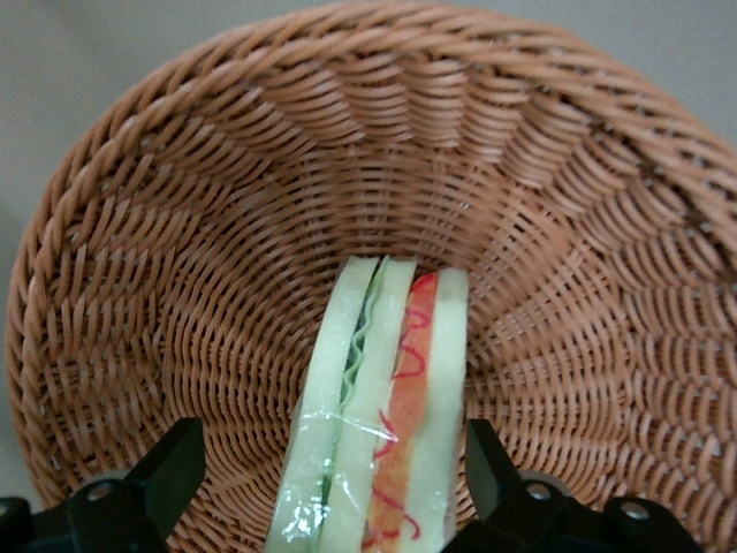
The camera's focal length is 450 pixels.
Question: So how far away from us is the spot at (472, 103) in this picture (inches)? Number only.
Answer: 5.7

Question: Say whether the basket near (174, 254) sits closer to the lens than the sandwich near (373, 403) does. Write 1 for yes and 0 for no.
Answer: 0

Question: Which is closer: the spot at (679, 239), the spot at (63, 387)?
Answer: spot at (679, 239)

Question: Between the sandwich near (373, 403) and the basket near (174, 254), how far is it (inches)? Number only.
Answer: 4.6

